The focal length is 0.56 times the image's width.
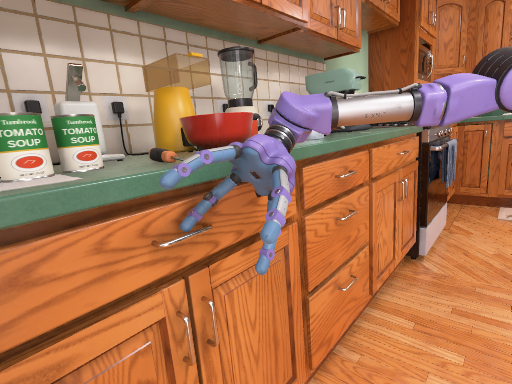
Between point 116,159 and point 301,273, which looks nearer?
point 116,159

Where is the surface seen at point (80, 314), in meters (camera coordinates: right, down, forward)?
(-0.255, 0.178, 0.429)

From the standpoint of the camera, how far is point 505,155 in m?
2.815

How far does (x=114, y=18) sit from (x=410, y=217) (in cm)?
181.7

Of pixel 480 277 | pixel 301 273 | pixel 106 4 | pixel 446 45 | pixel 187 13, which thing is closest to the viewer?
pixel 301 273

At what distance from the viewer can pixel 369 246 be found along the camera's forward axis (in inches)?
53.26

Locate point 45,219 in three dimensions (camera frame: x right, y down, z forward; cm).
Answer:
(-27.0, 3.5, 37.8)

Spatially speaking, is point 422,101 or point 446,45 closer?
point 422,101

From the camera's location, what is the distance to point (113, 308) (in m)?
0.482

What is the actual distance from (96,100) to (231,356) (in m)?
0.905

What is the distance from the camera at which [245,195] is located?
26.56 inches

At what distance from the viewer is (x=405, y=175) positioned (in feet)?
5.445

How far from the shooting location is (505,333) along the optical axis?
4.273 feet

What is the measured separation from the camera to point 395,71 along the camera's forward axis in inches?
102.35

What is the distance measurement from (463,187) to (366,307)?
7.574ft

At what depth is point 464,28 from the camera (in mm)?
3022

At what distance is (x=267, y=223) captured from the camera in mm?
371

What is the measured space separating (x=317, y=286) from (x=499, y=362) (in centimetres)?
83.1

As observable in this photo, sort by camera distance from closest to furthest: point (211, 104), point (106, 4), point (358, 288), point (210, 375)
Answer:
point (210, 375) → point (106, 4) → point (358, 288) → point (211, 104)

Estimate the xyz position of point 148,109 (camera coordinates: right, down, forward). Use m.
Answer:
(-0.418, -0.321, 1.145)

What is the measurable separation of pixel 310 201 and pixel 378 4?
195.0 cm

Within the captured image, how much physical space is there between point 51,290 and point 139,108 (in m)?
0.865

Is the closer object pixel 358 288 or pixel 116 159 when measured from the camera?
pixel 116 159
